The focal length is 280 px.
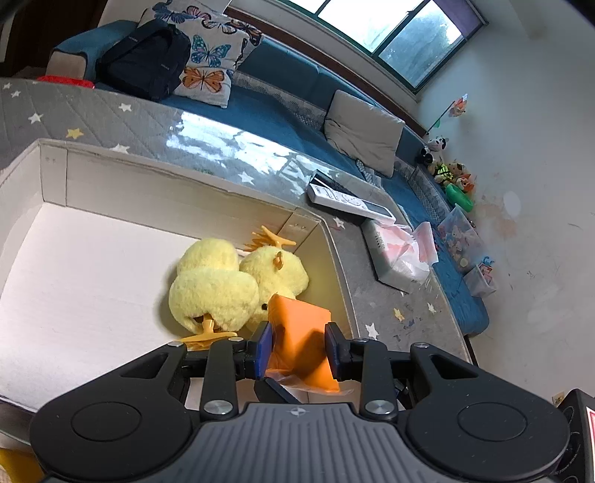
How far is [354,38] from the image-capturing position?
1.89 m

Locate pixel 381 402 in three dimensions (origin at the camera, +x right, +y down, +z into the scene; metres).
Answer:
(0.021, 0.036, 0.062)

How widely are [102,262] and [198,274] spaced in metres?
0.09

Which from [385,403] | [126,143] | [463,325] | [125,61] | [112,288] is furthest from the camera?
[463,325]

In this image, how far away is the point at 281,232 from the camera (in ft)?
0.86

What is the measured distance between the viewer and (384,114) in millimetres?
1653

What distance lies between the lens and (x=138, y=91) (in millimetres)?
804

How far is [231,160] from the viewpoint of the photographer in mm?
367

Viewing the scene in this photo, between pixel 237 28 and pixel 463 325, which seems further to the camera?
pixel 463 325

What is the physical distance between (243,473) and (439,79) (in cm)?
319.0

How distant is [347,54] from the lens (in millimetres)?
1868

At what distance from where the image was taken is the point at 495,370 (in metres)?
1.45

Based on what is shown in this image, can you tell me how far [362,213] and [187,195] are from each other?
289 millimetres

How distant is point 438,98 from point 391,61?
0.60 metres

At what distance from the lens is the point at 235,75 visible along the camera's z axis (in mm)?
1328

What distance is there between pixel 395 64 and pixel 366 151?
139.4 cm

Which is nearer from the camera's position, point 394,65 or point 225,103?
point 225,103

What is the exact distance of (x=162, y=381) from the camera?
0.219 ft

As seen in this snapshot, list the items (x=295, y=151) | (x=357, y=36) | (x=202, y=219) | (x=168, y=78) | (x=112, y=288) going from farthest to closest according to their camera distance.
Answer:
(x=357, y=36)
(x=168, y=78)
(x=295, y=151)
(x=202, y=219)
(x=112, y=288)

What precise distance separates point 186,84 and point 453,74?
2.51 metres

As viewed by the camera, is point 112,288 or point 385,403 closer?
point 385,403

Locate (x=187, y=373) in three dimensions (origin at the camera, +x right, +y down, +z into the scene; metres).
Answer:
(-0.040, 0.040, 0.087)

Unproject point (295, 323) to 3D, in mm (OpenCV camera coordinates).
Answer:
(-2, 35, 153)
